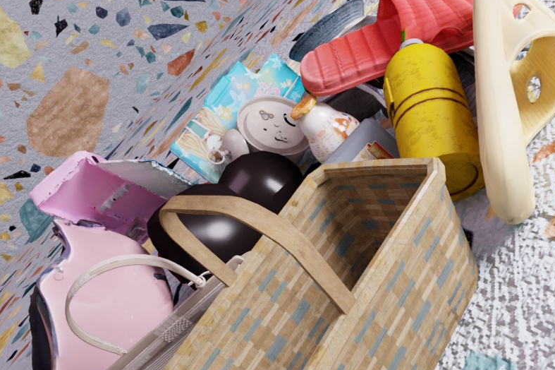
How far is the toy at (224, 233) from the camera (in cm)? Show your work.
Edges: (159, 254), (300, 171)
Actual span ≈ 18.9 cm
Span in the image = √((300 − 159)² + (254 − 171)²) = 164 px
Focal length ≈ 650 px
Depth = focal length × actual span ÷ span in the image = 650 × 18.9 ÷ 164 = 74.9 cm
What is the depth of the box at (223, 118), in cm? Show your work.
Edges: (183, 161), (284, 62)
Actual span ≈ 20.3 cm
Span in the image = √((284 − 183)² + (161 − 62)²) = 141 px
Depth = focal length × actual span ÷ span in the image = 650 × 20.3 ÷ 141 = 93.6 cm
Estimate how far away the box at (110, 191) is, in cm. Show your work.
Edges: (30, 197), (190, 183)
Actual span ≈ 20.1 cm
Span in the image = √((190 − 30)² + (197 − 183)²) = 161 px
Depth = focal length × actual span ÷ span in the image = 650 × 20.1 ÷ 161 = 81.1 cm
